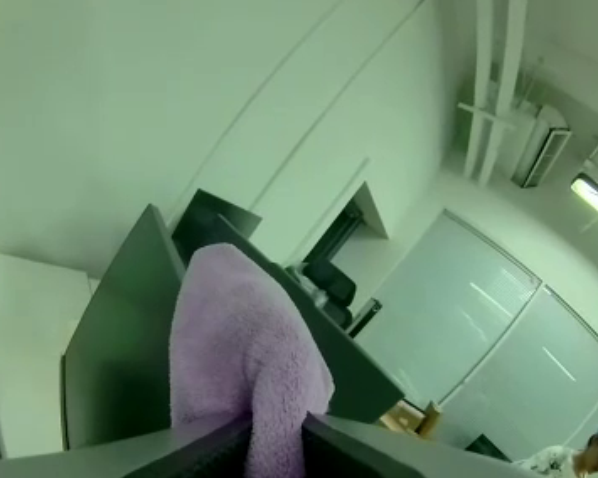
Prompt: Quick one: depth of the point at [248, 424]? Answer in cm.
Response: 7.8 cm

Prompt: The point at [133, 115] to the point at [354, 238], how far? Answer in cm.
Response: 242.1 cm

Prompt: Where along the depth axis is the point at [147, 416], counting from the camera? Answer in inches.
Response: 5.2 in

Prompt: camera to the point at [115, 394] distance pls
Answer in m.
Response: 0.164 m

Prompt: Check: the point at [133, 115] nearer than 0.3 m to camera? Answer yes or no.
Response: no

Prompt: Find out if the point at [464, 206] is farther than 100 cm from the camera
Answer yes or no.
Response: yes

